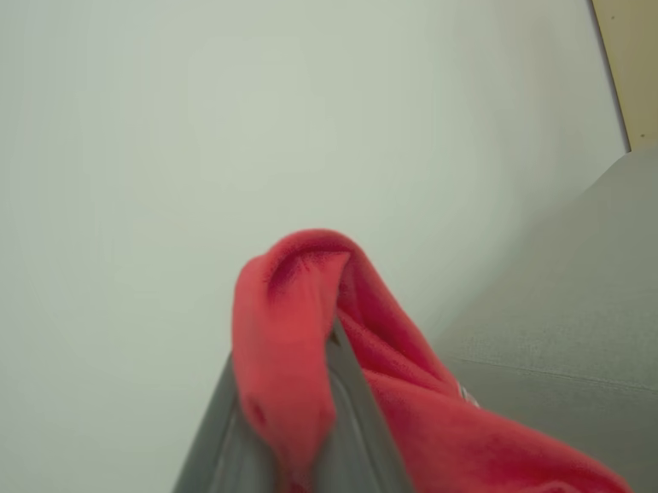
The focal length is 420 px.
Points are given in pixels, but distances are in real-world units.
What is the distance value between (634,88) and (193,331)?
177.2 cm

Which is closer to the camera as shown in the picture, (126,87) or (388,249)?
(126,87)

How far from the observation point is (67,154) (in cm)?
50.9

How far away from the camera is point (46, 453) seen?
532 millimetres

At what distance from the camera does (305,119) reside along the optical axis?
0.787 m

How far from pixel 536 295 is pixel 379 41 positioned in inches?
23.93

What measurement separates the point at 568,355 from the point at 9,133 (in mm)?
727

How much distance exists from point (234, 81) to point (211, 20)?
103 millimetres

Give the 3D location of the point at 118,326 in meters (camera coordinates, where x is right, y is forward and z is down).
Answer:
(-0.309, 0.596, 0.118)

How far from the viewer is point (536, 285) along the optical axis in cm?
69.1

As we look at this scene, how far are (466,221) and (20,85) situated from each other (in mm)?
933

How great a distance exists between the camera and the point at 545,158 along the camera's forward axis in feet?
4.216

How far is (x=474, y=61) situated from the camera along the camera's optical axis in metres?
1.096

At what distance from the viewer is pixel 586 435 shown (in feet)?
1.623

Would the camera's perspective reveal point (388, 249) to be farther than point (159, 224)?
Yes

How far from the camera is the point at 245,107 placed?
717 millimetres

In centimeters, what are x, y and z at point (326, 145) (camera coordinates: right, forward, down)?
(-0.5, 81.5, -19.9)

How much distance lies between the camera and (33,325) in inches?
21.02

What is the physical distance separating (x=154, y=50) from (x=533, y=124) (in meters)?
1.100

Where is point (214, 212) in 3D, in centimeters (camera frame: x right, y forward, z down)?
(-19.2, 68.9, -5.7)

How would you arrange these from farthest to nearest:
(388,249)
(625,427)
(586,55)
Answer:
(586,55)
(388,249)
(625,427)

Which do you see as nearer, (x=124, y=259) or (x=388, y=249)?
(x=124, y=259)

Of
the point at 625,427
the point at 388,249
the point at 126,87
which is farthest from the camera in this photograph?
the point at 388,249
